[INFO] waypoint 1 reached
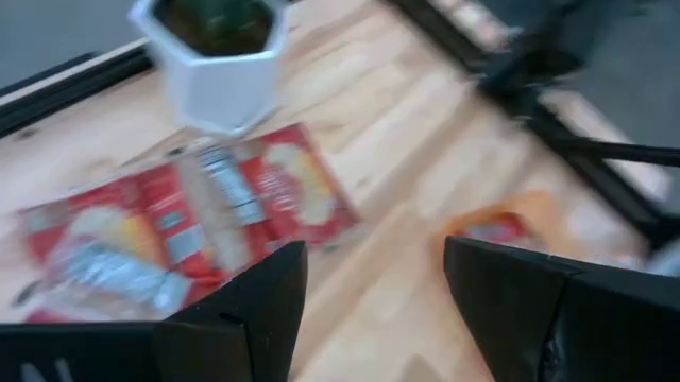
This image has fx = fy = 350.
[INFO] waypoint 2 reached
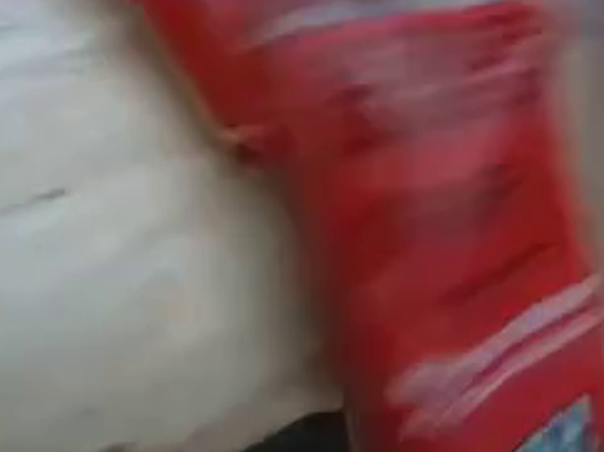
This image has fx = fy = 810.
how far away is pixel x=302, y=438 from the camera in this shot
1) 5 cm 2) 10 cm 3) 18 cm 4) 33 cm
2)
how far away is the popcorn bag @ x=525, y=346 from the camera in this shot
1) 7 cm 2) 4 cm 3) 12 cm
3)
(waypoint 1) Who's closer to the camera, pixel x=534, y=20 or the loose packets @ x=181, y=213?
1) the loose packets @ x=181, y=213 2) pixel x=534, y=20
1)
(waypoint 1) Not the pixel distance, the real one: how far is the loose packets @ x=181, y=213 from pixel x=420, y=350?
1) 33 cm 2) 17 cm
1)
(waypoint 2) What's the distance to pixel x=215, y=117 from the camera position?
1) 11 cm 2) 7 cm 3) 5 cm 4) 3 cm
1)
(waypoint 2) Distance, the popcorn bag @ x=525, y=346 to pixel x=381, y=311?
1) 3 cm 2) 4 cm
1)
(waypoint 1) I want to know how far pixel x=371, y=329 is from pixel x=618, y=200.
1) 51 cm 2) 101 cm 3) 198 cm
1)
